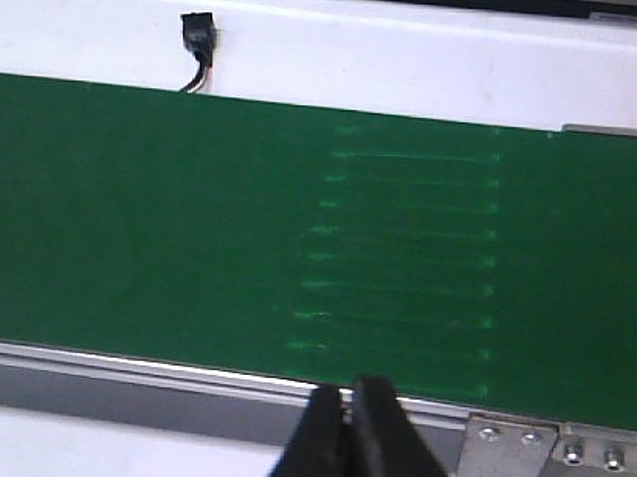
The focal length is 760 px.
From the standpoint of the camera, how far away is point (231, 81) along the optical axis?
492mm

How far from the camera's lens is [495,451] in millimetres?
302

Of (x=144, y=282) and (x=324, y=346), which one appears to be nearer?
(x=324, y=346)

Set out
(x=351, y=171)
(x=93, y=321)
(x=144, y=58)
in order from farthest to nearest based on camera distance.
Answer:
(x=144, y=58), (x=351, y=171), (x=93, y=321)

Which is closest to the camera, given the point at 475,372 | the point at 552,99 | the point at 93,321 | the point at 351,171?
the point at 475,372

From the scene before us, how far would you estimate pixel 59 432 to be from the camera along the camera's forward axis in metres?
0.361

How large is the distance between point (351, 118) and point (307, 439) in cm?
29.1

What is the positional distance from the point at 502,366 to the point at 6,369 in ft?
0.669

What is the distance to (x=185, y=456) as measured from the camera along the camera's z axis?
351mm

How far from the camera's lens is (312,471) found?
0.282ft

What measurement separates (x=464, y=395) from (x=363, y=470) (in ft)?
0.685

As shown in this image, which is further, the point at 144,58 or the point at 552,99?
the point at 144,58

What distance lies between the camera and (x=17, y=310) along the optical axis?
1.054 ft

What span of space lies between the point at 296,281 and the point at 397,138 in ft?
0.298

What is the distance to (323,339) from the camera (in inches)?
12.02

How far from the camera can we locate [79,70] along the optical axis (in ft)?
1.657

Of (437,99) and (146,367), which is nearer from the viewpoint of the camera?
(146,367)

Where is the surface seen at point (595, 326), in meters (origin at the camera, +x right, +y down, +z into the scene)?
(0.111, 0.035, 0.301)

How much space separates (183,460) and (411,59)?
0.289 meters

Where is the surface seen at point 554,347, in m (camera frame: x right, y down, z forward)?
(0.092, 0.043, 0.297)

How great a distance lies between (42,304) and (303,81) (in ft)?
0.771

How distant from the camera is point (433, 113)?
46.7 centimetres

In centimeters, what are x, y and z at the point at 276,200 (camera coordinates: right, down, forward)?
(-1.9, -1.7, 34.7)
